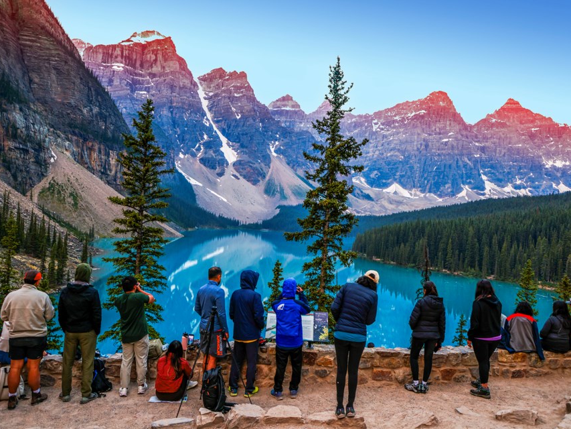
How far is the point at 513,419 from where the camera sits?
21.2ft

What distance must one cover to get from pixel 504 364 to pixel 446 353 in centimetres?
177

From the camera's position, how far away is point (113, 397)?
7.37m

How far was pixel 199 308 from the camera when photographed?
7564mm

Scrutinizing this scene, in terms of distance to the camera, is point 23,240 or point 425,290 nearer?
point 425,290

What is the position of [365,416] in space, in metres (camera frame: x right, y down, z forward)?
(1.51, 3.80, 6.76)

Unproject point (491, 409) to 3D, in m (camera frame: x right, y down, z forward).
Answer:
(4.14, 3.90, 7.19)

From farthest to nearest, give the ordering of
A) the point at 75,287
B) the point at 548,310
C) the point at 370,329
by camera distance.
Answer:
the point at 548,310
the point at 370,329
the point at 75,287

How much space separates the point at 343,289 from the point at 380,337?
116 ft

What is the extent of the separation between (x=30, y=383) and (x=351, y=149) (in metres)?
14.7

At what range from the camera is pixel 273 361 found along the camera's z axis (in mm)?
8063

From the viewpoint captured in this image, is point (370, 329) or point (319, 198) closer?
point (319, 198)

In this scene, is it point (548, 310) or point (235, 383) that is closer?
point (235, 383)

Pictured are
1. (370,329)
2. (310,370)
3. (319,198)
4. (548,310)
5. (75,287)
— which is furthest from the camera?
(548,310)

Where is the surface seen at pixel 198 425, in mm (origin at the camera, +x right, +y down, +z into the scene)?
(-1447, 3500, 5973)

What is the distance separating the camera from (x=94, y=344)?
7.27 metres

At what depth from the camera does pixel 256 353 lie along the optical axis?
7537 mm

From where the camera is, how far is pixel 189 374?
7377mm

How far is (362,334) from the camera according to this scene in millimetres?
6562

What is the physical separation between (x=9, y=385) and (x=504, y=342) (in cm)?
1075

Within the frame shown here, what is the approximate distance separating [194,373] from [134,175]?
1236 centimetres

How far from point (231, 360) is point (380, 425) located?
3.27 metres

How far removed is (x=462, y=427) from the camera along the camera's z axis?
6.27m
